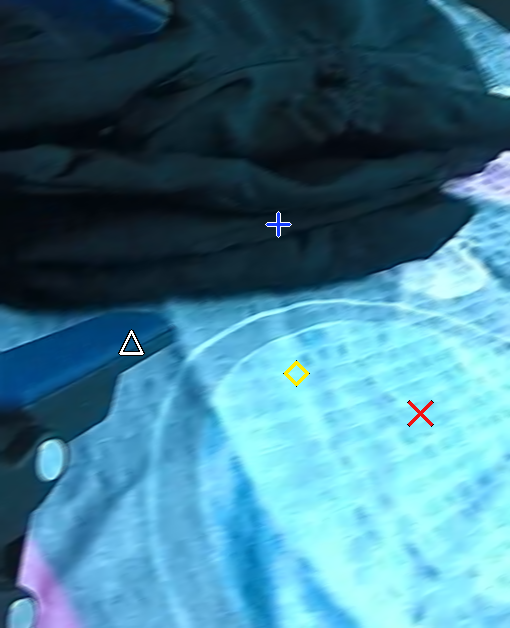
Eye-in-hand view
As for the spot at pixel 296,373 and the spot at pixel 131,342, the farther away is the spot at pixel 296,373.
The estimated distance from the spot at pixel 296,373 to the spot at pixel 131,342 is 75 mm.
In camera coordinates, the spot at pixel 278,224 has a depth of 188 mm.
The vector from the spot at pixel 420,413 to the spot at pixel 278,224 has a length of 77 mm.
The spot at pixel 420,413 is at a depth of 175 mm.
